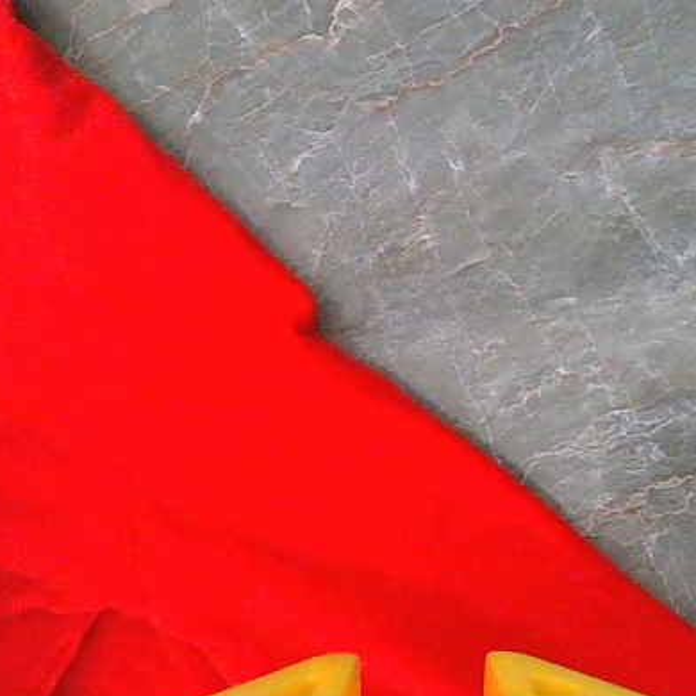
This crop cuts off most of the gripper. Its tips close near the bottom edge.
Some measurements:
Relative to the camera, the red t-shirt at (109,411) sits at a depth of twenty centimetres.
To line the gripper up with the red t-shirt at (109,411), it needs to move nine centimetres to the left.
